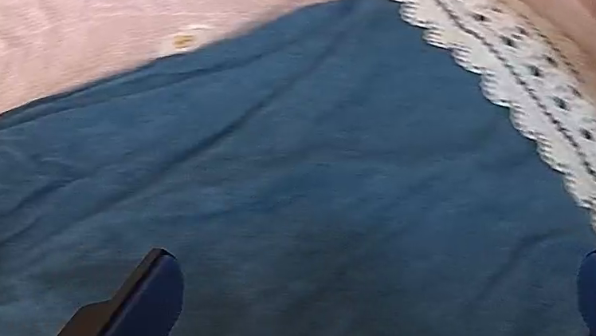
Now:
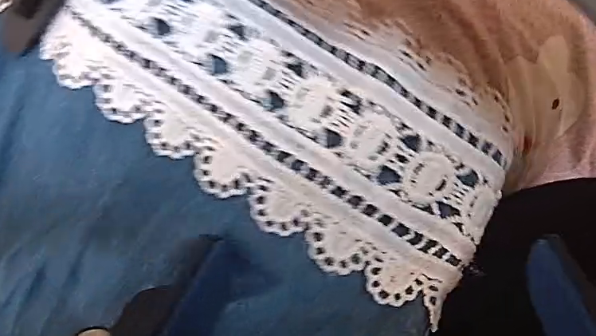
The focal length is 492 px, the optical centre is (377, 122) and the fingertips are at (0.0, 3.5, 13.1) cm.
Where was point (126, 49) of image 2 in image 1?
[511, 69]
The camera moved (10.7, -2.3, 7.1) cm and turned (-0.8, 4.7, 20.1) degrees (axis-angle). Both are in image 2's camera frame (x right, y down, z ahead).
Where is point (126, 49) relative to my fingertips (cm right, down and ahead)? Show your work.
Same point in image 1: (511, 69)
Lens distortion: too large to triangulate
Depth by eye ≈ 14.2 cm
Right of the camera ≈ -8.1 cm
Down from the camera ≈ -2.3 cm
From the fingertips = (right, down, depth) - fingertips = (-8.1, -2.3, 14.2) - (0.0, 3.5, 13.1) = (-8.1, -5.8, 1.1) cm
Would closing now pinch that exact spot? no
